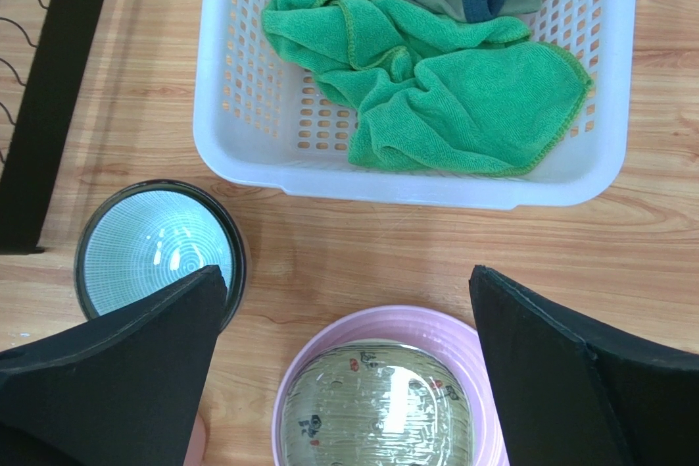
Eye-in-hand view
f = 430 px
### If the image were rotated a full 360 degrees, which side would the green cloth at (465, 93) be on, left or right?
right

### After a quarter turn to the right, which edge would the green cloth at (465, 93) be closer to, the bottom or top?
bottom

